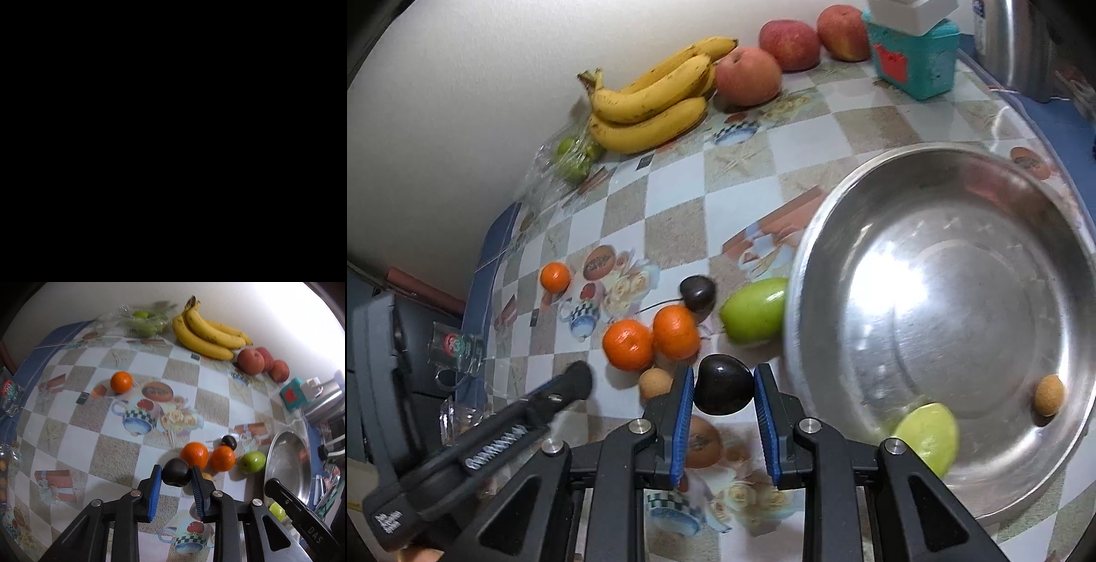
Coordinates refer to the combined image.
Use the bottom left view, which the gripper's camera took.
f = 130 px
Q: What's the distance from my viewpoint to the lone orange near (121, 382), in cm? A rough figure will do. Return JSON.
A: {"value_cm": 18}
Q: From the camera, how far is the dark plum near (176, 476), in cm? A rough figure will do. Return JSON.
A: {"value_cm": 12}
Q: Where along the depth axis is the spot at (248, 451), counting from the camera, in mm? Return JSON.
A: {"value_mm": 211}
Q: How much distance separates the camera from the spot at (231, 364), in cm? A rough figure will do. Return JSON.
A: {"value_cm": 28}
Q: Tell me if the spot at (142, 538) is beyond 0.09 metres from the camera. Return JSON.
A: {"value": true}
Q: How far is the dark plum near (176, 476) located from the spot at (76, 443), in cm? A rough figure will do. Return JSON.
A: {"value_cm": 16}
